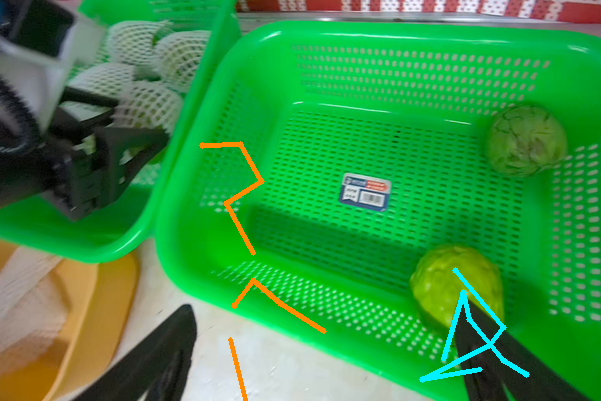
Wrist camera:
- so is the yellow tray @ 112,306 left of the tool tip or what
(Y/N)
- Y.
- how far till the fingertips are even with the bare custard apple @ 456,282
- Approximately 8.0 cm.
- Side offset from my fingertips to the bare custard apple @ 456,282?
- Right: 10.2 cm.
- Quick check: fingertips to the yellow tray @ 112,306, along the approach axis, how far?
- Approximately 13.8 cm.
